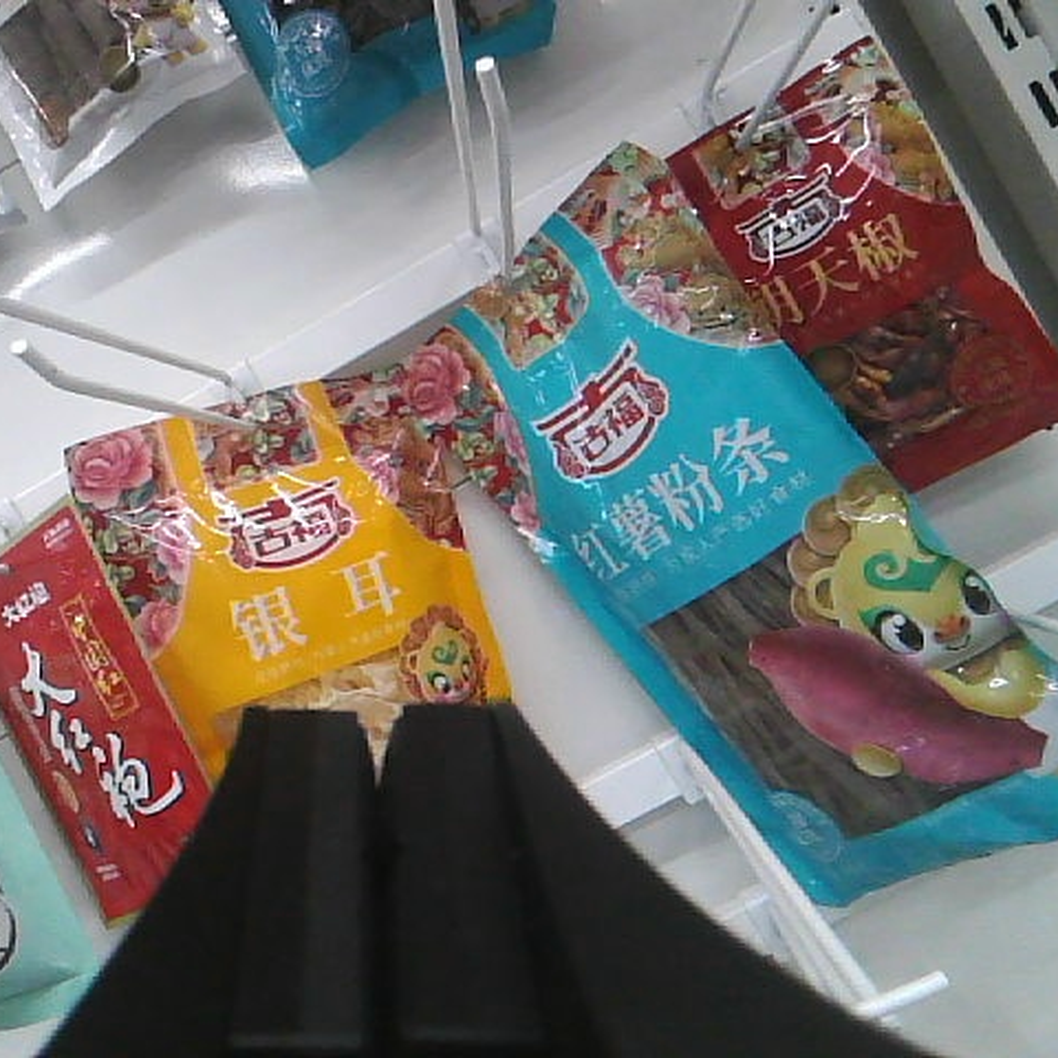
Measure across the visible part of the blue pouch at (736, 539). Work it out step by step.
Real size ~ 35.0 cm
Opposite edges: (516, 264), (988, 852)
Size in pixels = sqrt((988 - 516)**2 + (852 - 264)**2) = 754 px
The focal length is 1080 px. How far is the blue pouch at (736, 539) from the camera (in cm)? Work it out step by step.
Distance = focal length * real size / size in pixels = 1080 * 35.0 / 754 = 50.1 cm
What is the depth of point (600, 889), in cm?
8.2
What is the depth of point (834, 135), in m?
0.546
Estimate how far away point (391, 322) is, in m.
0.600
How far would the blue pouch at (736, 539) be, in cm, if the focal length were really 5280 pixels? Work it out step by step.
Distance = focal length * real size / size in pixels = 5280 * 35.0 / 754 = 245.1 cm
